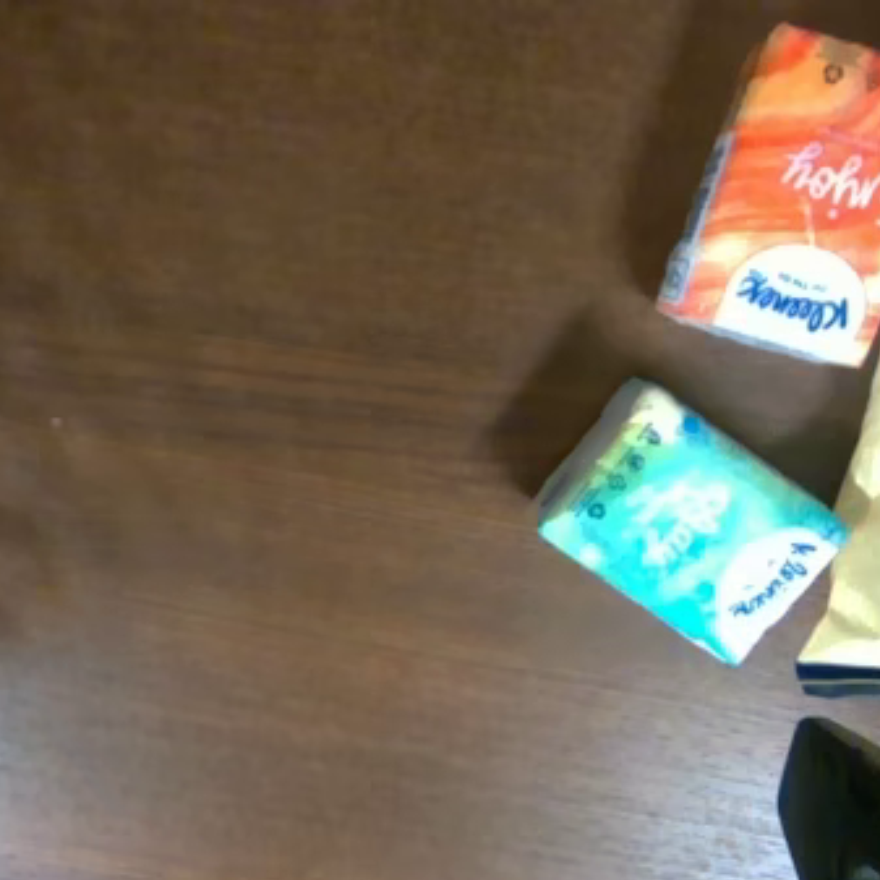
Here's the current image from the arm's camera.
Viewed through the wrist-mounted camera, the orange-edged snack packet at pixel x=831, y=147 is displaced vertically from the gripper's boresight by 5cm up.
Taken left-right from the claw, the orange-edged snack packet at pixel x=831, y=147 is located 12cm right.
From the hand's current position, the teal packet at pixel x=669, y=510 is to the right.
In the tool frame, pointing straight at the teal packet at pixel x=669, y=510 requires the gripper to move down.
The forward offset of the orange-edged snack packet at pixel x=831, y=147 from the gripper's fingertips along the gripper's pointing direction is 16cm.
